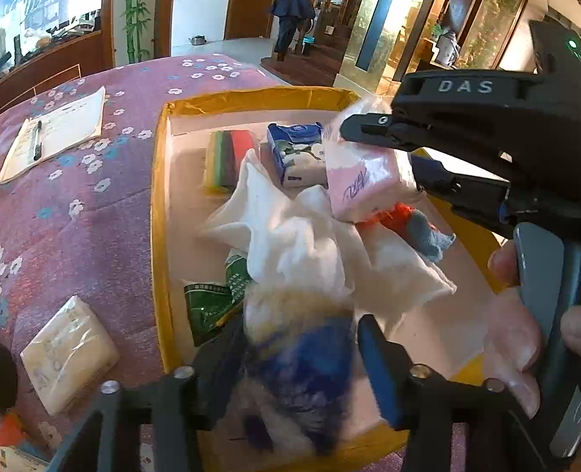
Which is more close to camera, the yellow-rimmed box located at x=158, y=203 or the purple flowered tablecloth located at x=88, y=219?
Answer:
yellow-rimmed box
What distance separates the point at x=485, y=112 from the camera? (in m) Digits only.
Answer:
0.061
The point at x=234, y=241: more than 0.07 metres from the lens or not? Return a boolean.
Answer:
True
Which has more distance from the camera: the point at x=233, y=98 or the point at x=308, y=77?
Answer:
point at x=308, y=77
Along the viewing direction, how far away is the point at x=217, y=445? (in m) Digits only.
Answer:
0.099
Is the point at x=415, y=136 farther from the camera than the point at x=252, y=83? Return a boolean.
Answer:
False
